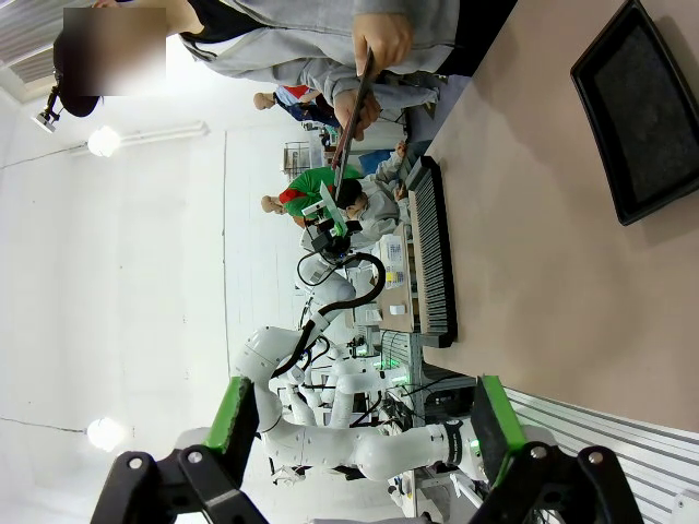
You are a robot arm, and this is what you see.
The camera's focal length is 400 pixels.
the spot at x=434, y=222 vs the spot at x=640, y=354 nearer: the spot at x=640, y=354
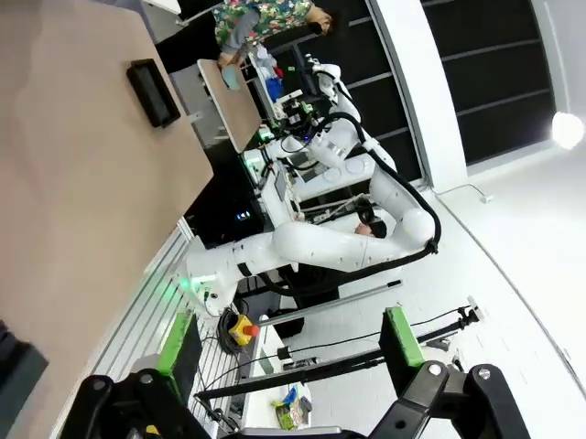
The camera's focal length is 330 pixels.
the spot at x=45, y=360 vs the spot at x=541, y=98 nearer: the spot at x=45, y=360
